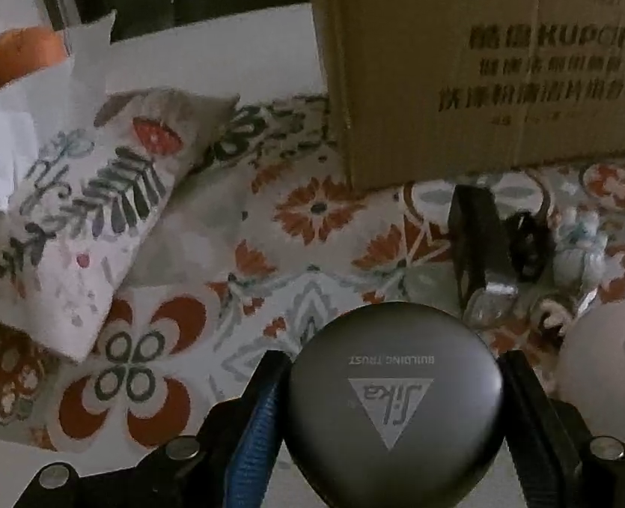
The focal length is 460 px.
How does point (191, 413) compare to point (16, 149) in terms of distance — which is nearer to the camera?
point (191, 413)

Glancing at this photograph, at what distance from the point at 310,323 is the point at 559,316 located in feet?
0.364

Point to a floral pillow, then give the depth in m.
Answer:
[77,215], 0.216 m

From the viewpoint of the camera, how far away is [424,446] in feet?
0.287

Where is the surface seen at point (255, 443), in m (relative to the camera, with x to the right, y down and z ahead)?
(-0.012, 0.038, 0.087)

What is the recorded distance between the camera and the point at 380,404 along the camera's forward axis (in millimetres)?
94

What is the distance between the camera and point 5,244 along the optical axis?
0.663 feet

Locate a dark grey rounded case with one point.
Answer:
(395, 417)

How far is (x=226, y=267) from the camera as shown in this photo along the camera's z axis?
245 millimetres

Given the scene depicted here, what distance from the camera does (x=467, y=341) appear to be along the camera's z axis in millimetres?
101

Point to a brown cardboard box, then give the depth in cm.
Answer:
(511, 50), 19.7 cm

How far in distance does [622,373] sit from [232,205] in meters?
0.228

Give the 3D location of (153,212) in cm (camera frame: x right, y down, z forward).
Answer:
(-9.2, -2.3, 25.2)

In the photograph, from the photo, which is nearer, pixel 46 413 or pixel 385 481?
pixel 385 481

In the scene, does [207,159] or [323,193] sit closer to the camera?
[323,193]

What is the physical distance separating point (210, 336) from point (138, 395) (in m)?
0.046

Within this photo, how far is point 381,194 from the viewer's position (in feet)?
0.857

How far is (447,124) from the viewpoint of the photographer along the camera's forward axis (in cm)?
22.9

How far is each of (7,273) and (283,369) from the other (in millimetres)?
179

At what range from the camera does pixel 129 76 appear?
1.597ft
